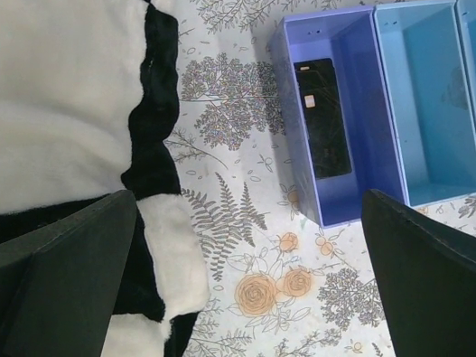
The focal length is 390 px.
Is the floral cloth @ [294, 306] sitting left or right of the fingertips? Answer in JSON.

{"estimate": "right"}

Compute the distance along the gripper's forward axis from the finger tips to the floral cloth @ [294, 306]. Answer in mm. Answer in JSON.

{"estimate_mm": 37}

